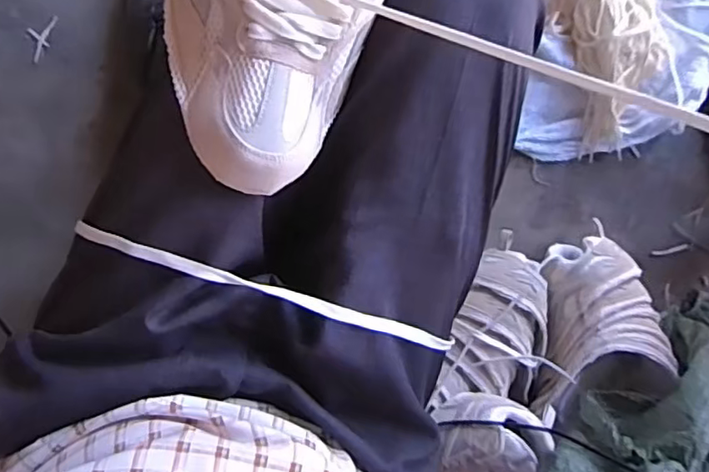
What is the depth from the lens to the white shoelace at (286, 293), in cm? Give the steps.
Edges: (74, 229), (451, 348)
Physical size across the view ≈ 26.6 cm
Apparent size = √((451 - 74)² + (348 - 229)²) = 395 px
Focal length ≈ 580 px
Depth = focal length × physical size / apparent size = 580 × 26.6 / 395 = 39.1 cm
